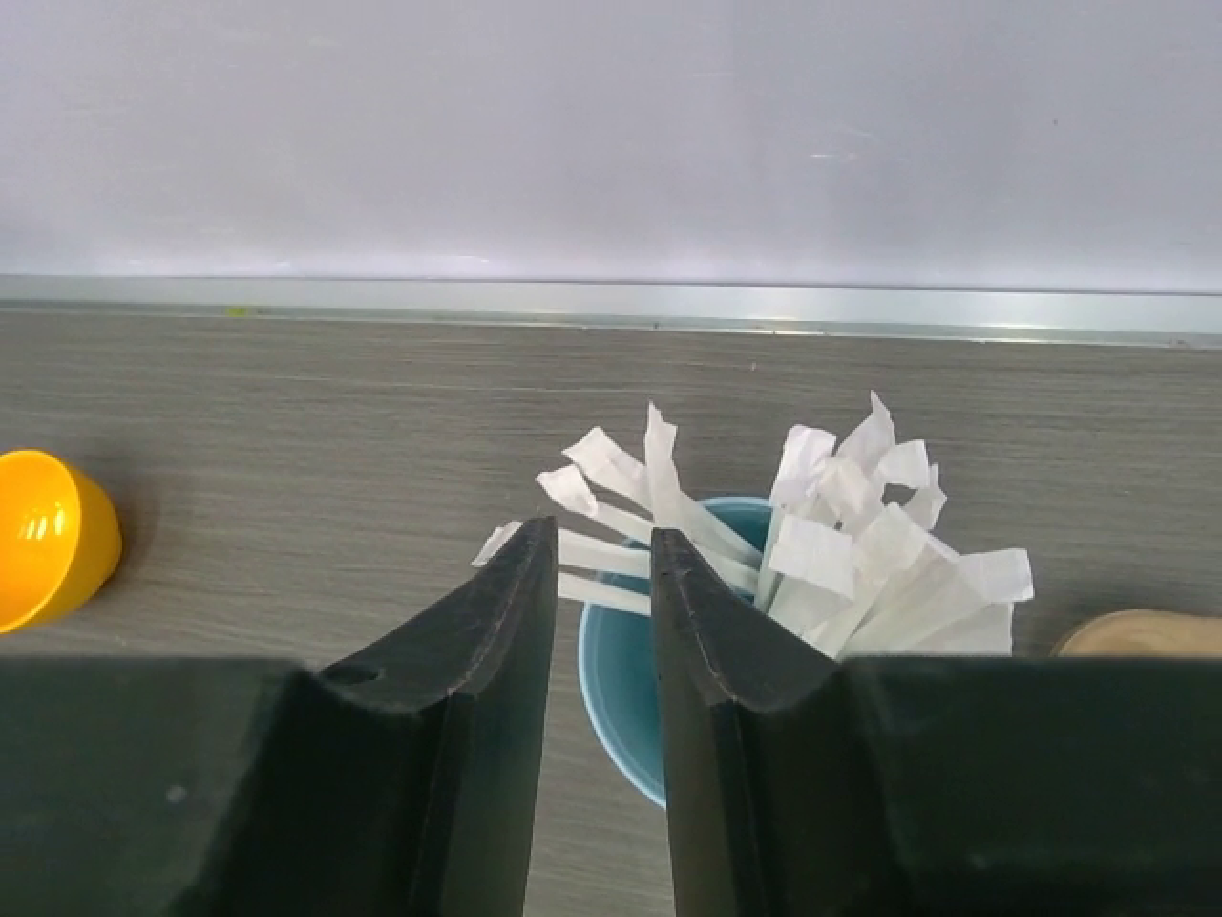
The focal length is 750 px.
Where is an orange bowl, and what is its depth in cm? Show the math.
Pixel: (48, 535)
Opposite edges: (62, 461), (62, 616)
Span in the image = 616 - 461 = 155 px
Real span: about 9.3 cm
Distance from the camera = focal length * real span / span in the image = 750 * 9.3 / 155 = 45.0 cm
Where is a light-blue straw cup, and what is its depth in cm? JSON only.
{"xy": [621, 698], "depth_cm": 25.5}
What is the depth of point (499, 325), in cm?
46.6
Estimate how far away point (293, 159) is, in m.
0.40
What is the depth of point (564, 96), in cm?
32.3
